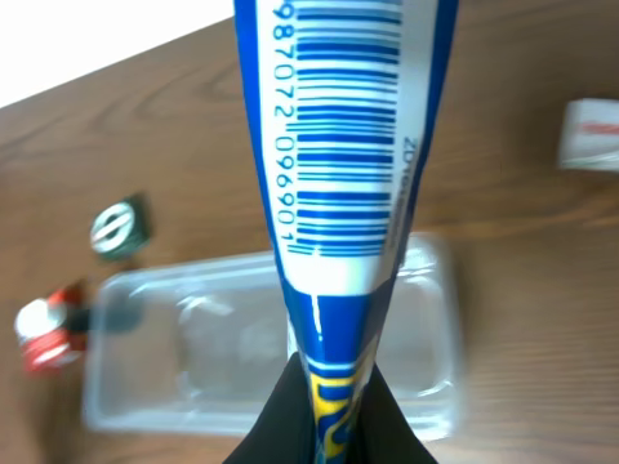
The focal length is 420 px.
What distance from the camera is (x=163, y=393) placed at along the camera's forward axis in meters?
0.46

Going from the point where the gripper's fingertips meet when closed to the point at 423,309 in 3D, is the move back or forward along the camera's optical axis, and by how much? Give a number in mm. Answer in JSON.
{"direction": "forward", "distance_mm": 268}

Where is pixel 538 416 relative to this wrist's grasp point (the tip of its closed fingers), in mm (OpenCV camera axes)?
(170, 107, 213)

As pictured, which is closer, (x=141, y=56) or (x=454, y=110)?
(x=454, y=110)

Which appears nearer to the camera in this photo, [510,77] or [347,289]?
[347,289]

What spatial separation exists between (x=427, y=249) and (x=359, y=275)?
326mm

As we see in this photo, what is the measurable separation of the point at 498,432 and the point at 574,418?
56 mm

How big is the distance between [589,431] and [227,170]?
1.396 ft

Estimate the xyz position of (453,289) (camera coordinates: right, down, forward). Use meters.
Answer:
(0.126, 0.050, 0.358)

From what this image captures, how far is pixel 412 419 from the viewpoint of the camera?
0.35 meters

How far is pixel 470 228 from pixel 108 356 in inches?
14.25

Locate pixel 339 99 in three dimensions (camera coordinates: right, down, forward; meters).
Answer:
(0.004, -0.018, 0.058)

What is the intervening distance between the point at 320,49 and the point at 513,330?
334mm

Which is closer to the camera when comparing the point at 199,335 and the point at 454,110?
the point at 454,110

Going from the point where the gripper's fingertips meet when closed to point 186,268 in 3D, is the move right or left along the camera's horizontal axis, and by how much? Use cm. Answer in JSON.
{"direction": "left", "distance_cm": 14.3}

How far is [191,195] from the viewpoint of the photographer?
1.693 ft

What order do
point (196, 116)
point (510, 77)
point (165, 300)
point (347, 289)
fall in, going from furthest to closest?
point (196, 116) → point (165, 300) → point (510, 77) → point (347, 289)

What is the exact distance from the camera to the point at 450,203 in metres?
0.38

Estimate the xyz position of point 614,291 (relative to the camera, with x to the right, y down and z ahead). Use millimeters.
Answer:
(233, 46, 305)

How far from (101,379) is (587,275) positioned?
43.6cm

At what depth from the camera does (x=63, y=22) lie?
604 millimetres

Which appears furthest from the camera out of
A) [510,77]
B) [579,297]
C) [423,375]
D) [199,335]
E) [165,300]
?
[165,300]

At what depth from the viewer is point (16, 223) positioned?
2.167 feet

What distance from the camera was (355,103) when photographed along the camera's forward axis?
2.28 inches

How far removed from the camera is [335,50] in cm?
5.7

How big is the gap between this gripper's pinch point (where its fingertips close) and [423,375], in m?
0.28

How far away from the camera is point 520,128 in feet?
1.20
